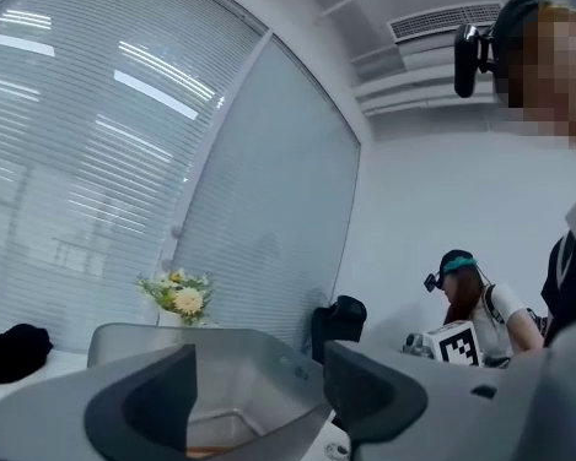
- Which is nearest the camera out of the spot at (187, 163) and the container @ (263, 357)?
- the container @ (263, 357)
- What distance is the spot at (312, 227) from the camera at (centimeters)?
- ~105.5 cm
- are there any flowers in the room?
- yes, there's a bunch of flowers near the window.
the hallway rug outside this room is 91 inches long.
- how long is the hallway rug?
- the hallway rug is 91 inches long.
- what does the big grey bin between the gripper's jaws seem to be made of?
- plastic, by the look of it
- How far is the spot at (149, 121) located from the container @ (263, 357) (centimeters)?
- ~74.7 cm
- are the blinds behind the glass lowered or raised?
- the blinds are lowered.
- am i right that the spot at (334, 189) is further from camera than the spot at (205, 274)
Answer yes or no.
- yes
